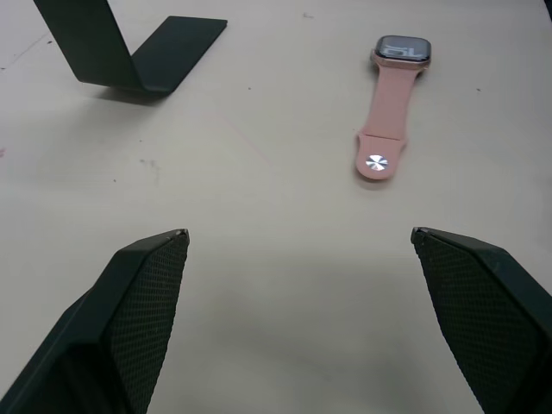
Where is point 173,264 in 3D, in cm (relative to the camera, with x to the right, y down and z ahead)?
(-2.7, 1.5, 9.2)

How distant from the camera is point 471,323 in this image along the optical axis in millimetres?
73

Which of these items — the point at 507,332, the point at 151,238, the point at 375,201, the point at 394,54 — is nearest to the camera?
the point at 507,332

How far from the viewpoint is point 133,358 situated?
0.064 metres

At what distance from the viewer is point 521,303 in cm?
6.1

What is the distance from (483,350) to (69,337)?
7.8 centimetres

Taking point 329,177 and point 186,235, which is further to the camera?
point 329,177

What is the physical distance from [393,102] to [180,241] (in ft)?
0.565

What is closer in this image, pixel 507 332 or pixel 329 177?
pixel 507 332

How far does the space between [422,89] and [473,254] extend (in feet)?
0.583

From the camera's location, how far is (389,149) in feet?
0.628

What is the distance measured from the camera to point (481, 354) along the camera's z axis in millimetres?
70

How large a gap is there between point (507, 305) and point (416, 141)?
14.6cm

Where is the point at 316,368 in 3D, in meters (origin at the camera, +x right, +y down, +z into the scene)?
(0.014, 0.054, 0.114)

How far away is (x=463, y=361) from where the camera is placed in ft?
0.251

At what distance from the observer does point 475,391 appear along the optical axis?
0.236 ft

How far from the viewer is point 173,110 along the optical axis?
0.243 m

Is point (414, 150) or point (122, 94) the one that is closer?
point (414, 150)

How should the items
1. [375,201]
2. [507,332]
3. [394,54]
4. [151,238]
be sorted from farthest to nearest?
[394,54]
[375,201]
[151,238]
[507,332]

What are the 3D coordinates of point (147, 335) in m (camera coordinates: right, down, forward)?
(-0.026, 0.027, 0.070)

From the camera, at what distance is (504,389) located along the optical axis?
64 millimetres
